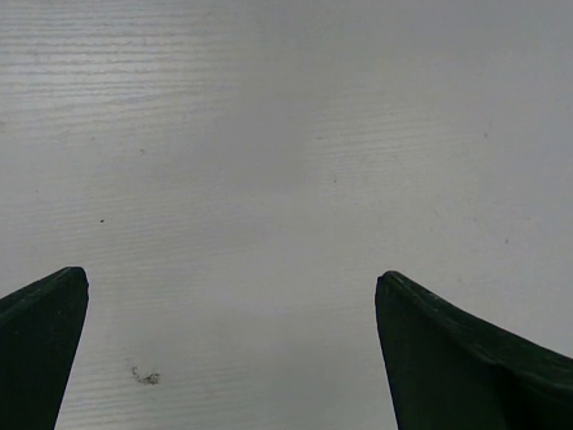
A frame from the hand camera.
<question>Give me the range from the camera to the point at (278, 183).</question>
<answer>293mm</answer>
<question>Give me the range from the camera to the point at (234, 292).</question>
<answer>290mm</answer>
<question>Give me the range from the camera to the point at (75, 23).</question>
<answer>266mm</answer>
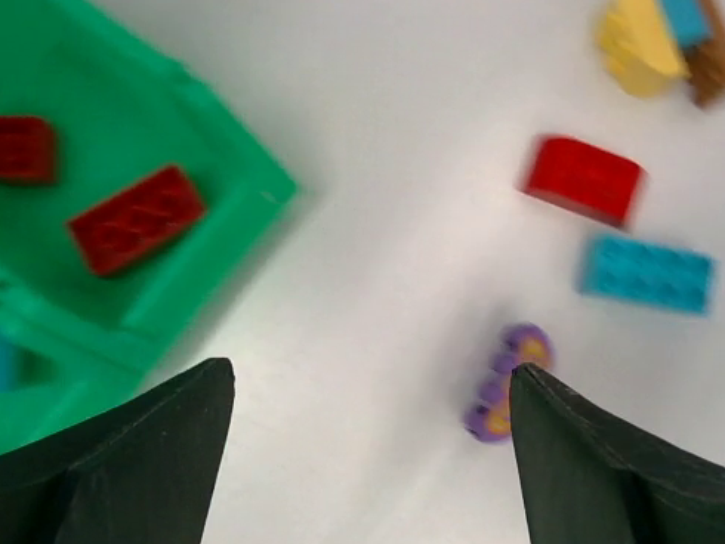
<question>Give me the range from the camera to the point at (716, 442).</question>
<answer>297mm</answer>
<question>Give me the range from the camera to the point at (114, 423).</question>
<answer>99mm</answer>
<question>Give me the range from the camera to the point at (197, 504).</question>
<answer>123mm</answer>
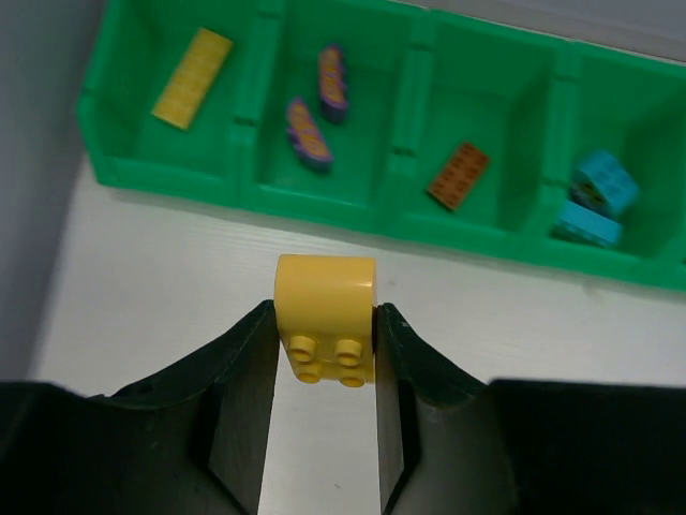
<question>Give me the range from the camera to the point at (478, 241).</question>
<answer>359mm</answer>
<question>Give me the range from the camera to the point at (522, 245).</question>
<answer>356mm</answer>
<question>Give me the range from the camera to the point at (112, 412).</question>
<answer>44mm</answer>
